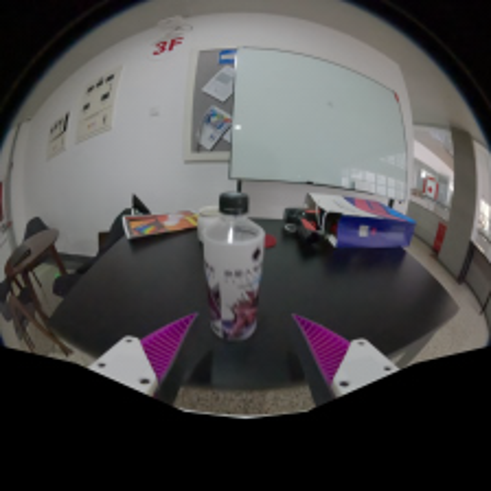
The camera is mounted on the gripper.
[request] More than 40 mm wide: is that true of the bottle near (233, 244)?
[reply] yes
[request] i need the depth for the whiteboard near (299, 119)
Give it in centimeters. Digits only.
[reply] 82.6
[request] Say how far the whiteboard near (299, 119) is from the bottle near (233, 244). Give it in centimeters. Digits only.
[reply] 97.1
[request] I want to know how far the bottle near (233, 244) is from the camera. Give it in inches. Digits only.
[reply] 7.0
